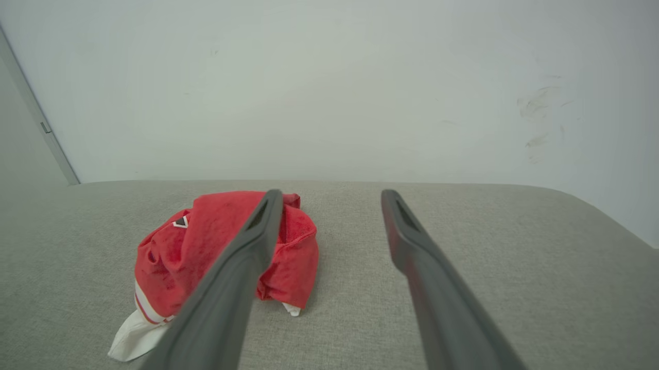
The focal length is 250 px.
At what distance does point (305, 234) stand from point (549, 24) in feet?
2.072

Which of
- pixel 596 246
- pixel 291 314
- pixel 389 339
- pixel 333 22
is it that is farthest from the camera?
pixel 333 22

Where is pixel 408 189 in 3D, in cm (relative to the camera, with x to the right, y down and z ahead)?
(13.9, 1.2, 43.7)

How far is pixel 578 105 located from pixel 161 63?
98.6cm

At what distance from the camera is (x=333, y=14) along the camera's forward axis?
20.47 inches

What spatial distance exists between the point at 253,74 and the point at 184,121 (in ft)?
0.816

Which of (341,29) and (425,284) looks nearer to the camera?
(425,284)

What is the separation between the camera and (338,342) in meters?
0.202

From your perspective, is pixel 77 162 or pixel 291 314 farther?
pixel 77 162

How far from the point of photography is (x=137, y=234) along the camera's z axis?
34.6 centimetres

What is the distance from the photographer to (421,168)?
2.098 feet

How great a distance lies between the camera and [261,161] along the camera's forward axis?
69.8 centimetres

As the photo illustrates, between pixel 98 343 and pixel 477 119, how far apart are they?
715 millimetres

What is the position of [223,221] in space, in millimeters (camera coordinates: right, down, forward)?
(-91, 34, 218)

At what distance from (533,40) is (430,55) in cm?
20.3

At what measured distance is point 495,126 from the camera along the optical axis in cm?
56.9

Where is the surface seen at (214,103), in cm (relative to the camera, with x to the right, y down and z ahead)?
(-29.5, -20.6, 64.7)

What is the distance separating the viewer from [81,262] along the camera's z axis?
0.980ft

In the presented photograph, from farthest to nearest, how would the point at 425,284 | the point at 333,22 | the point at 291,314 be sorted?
the point at 333,22 → the point at 291,314 → the point at 425,284

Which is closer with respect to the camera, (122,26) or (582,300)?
(582,300)

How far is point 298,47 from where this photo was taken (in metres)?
0.558

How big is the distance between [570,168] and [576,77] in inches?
8.48

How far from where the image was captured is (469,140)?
590 millimetres
